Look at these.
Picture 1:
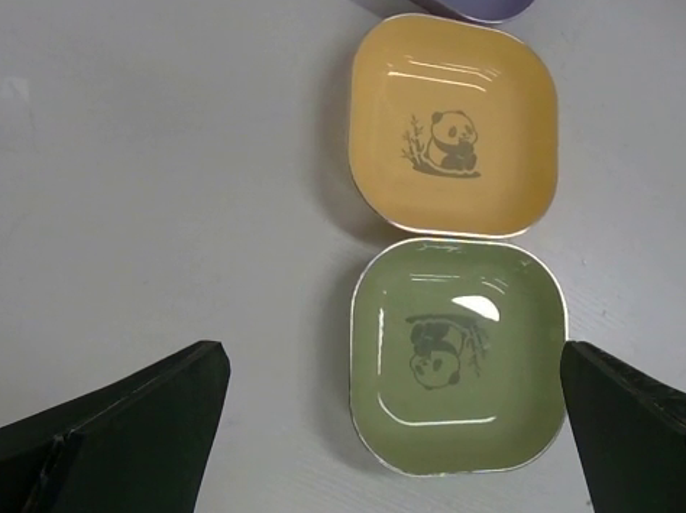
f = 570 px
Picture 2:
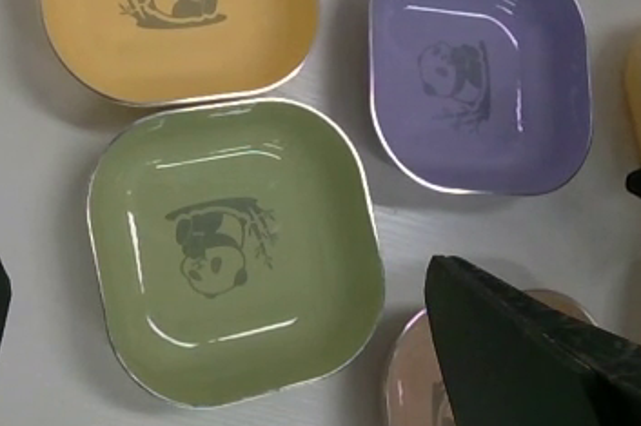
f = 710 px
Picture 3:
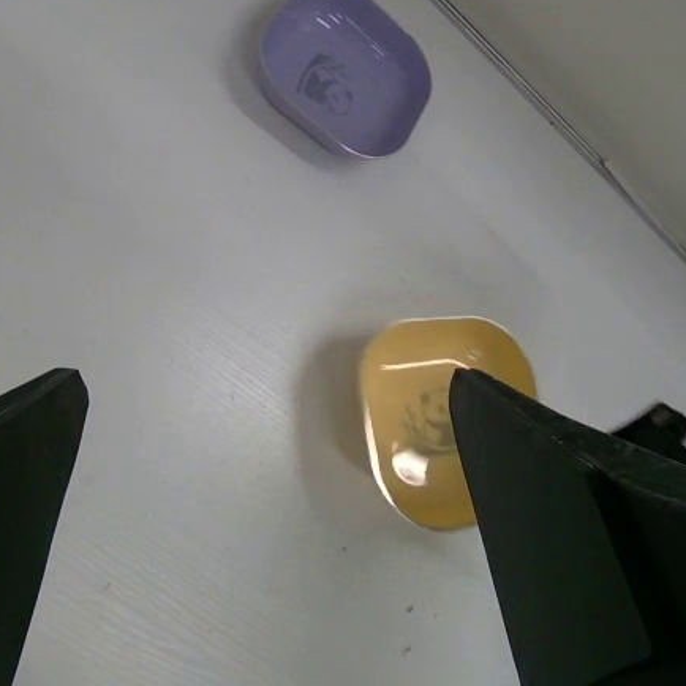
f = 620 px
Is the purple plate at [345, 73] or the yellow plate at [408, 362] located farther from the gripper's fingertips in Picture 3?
The purple plate.
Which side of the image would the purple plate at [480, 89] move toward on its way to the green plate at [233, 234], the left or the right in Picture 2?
Left.
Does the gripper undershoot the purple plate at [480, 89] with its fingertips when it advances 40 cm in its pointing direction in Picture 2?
No.
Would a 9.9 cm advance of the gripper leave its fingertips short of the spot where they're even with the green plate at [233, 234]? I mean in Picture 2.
Yes.
